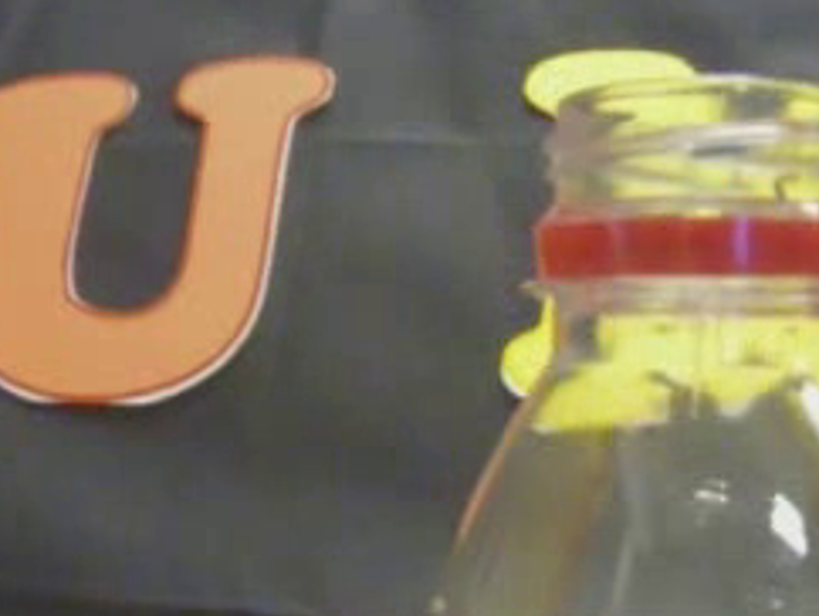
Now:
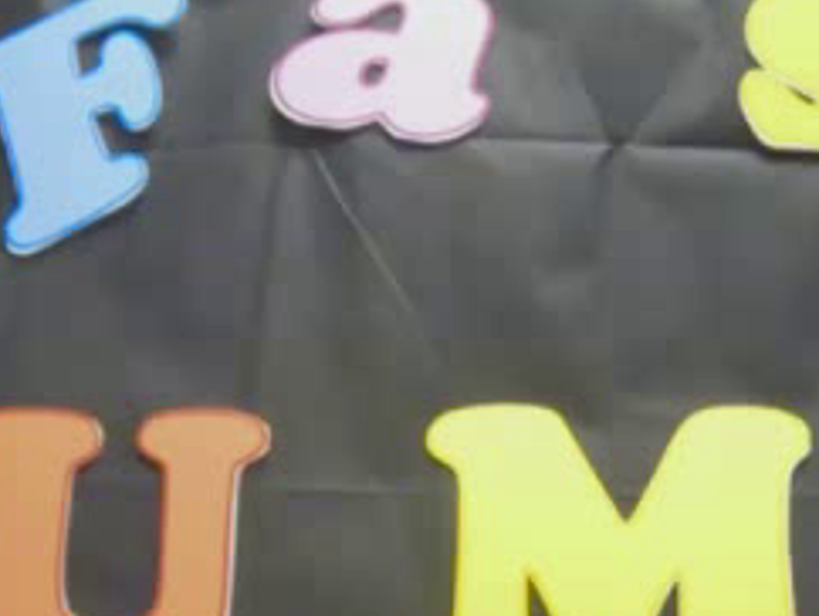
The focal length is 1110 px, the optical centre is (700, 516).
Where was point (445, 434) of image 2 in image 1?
[546, 80]
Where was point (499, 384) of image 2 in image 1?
[614, 31]
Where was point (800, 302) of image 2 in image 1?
out of view
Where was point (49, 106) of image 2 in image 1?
out of view
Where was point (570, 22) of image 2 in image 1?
out of view
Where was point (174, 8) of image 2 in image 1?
out of view
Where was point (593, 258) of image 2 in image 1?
out of view
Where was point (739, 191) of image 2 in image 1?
out of view
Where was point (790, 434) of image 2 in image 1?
out of view
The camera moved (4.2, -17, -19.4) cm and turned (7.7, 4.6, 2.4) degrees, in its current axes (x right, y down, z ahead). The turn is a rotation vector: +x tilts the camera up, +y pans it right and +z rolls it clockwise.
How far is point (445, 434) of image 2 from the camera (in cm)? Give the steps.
In image 1: (546, 80)
Lens distortion: too large to triangulate
Estimated depth: about 97.7 cm
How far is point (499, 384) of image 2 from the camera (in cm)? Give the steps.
In image 1: (614, 31)
Lens distortion: too large to triangulate
Estimated depth: about 99.3 cm
